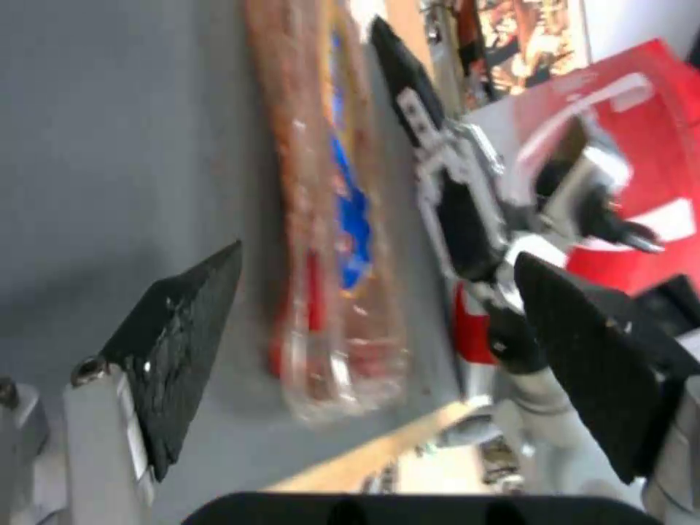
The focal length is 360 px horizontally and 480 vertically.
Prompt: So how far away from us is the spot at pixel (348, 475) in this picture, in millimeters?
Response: 192

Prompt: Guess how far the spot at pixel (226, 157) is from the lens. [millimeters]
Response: 162

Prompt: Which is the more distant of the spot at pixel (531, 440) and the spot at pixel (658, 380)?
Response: spot at pixel (531, 440)

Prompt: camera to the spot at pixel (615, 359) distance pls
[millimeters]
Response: 80

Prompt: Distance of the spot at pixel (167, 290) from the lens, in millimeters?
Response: 97

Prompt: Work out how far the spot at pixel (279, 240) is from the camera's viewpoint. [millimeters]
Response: 183

